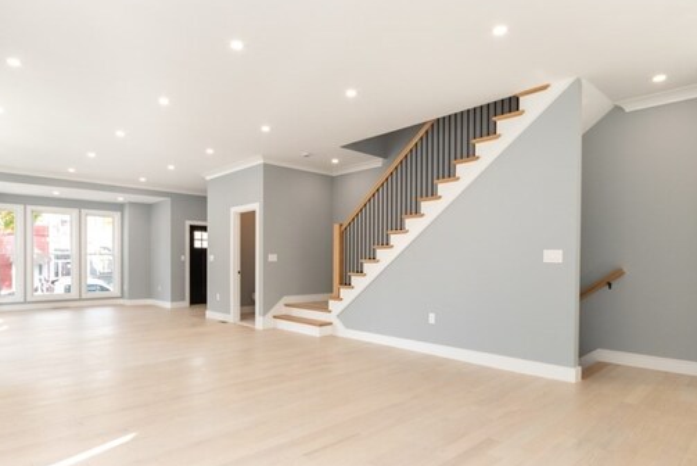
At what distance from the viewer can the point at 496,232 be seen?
187 inches

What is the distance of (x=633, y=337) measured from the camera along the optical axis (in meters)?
4.85

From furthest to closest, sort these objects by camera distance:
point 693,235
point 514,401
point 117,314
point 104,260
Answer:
point 104,260 → point 117,314 → point 693,235 → point 514,401

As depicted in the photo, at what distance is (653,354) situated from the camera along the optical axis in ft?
15.4

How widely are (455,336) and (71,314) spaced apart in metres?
8.27

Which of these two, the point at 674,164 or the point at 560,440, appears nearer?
the point at 560,440

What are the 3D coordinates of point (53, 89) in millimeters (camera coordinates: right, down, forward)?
(-3134, -1514, 4240)

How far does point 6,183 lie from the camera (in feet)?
26.1

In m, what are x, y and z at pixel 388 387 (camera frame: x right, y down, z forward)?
(0.37, 1.46, 3.82)

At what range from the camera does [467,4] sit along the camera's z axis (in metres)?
3.06

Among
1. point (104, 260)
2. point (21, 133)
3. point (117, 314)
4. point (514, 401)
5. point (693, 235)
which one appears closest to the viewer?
point (514, 401)

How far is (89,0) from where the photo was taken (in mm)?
2823

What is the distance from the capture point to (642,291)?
4.82 m

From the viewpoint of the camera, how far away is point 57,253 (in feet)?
32.4

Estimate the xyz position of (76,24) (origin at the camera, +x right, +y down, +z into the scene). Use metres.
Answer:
(-2.08, -1.59, 3.09)

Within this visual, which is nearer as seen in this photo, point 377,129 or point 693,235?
point 693,235

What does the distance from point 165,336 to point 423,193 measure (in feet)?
14.8

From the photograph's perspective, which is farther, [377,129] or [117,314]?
[117,314]

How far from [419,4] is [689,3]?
187cm

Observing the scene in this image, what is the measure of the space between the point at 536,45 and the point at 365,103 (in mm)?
1857

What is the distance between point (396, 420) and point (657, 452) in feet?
5.28

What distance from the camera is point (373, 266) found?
6.06 metres

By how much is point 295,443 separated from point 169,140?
513cm
